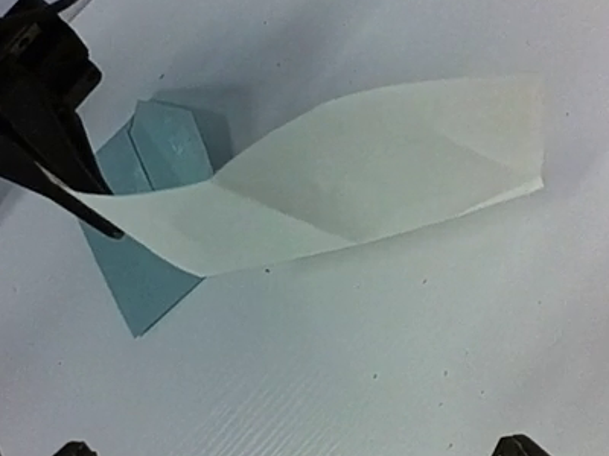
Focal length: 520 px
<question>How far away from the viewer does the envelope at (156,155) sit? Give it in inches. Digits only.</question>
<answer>19.0</answer>
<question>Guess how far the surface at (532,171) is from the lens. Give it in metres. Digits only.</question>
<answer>0.328</answer>
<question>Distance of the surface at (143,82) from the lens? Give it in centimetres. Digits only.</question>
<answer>54.1</answer>
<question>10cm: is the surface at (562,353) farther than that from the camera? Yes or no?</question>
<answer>Yes.</answer>
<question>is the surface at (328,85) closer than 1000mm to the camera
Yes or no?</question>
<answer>Yes.</answer>
